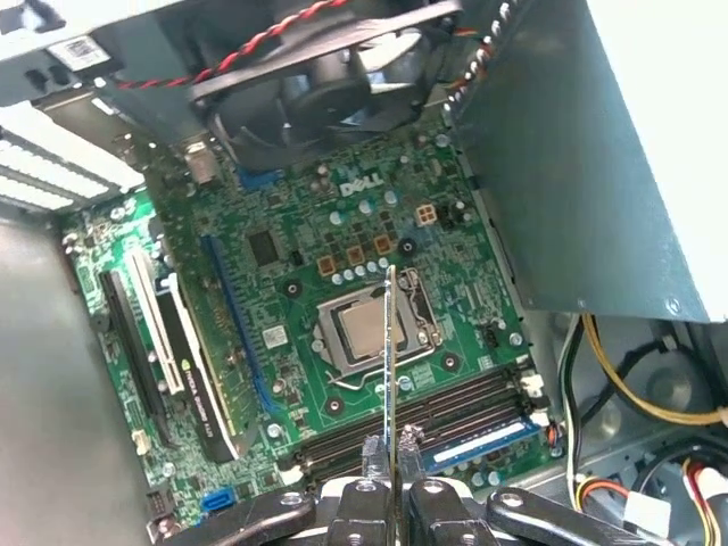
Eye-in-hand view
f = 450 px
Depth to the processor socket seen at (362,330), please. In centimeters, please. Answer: approximately 27.0 cm
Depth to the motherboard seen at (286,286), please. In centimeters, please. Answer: approximately 27.4 cm
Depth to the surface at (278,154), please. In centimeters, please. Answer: approximately 21.8 cm
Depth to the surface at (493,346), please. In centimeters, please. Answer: approximately 27.2 cm
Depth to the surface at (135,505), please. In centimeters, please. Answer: approximately 25.1 cm
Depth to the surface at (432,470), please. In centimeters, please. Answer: approximately 24.7 cm
